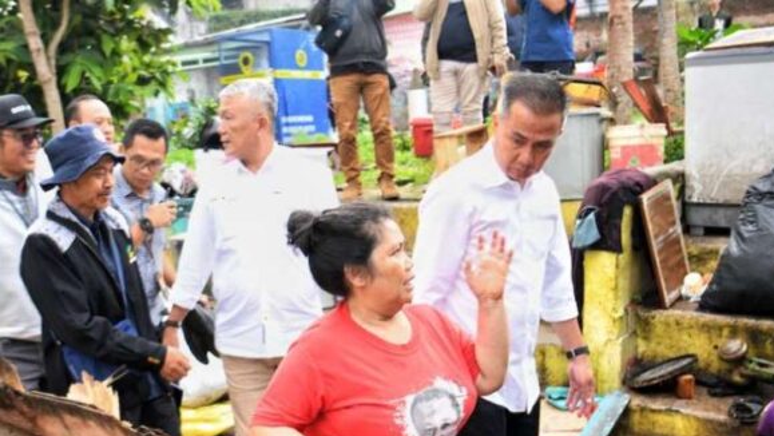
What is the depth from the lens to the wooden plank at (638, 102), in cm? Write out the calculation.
Edges: (626, 80), (653, 122)
True span across the line of sight ≈ 44.3 cm
Span in pixels = sqrt((653 - 626)^2 + (122 - 80)^2) = 50 px
Focal length ≈ 840 px
Depth = focal length * true span / span in pixels = 840 * 44.3 / 50 = 744.2 cm
